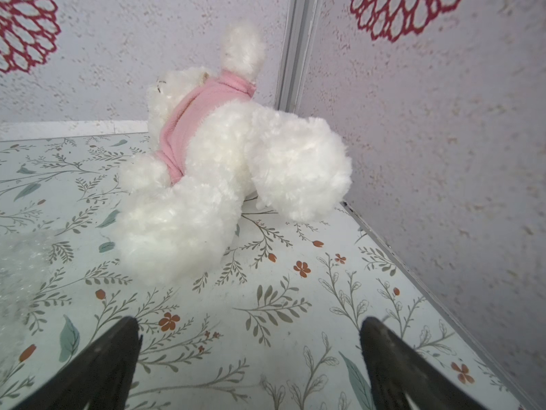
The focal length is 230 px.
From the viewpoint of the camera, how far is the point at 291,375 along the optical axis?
0.167m

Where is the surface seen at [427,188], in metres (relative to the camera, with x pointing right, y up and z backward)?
(0.181, 0.018, -0.291)

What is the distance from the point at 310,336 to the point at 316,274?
0.057m

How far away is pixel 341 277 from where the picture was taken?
0.236m

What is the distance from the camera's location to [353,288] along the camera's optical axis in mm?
230

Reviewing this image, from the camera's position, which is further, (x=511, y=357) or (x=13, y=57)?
(x=13, y=57)

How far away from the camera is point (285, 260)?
239 mm

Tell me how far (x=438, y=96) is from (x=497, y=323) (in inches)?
8.78

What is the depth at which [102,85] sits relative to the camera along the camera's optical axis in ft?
1.182

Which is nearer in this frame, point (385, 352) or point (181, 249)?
point (385, 352)

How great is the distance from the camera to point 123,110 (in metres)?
0.394

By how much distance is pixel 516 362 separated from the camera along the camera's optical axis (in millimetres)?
246

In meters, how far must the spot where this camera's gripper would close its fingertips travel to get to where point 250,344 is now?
0.095

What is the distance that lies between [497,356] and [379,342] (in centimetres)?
26.7

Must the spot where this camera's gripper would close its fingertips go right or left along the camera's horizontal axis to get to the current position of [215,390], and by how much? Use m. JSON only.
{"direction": "left", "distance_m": 0.030}

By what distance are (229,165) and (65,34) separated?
0.344m

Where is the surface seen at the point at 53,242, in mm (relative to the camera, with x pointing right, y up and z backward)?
(-216, -35, -204)

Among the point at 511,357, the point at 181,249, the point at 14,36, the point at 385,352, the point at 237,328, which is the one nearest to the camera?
the point at 385,352

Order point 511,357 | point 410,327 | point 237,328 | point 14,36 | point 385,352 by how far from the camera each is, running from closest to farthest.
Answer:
point 385,352
point 237,328
point 410,327
point 511,357
point 14,36

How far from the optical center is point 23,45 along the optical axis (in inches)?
11.52

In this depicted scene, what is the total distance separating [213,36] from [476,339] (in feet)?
1.767

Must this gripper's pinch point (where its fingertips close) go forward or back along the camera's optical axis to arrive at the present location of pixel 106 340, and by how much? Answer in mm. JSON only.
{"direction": "back", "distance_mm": 22}

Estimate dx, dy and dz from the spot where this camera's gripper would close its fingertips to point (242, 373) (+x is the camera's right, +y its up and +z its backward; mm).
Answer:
(-13, -61, -66)

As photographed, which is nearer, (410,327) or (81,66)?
(410,327)

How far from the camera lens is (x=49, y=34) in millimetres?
300

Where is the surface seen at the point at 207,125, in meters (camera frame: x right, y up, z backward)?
(-0.072, 0.080, -0.240)

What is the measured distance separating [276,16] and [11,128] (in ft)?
1.596
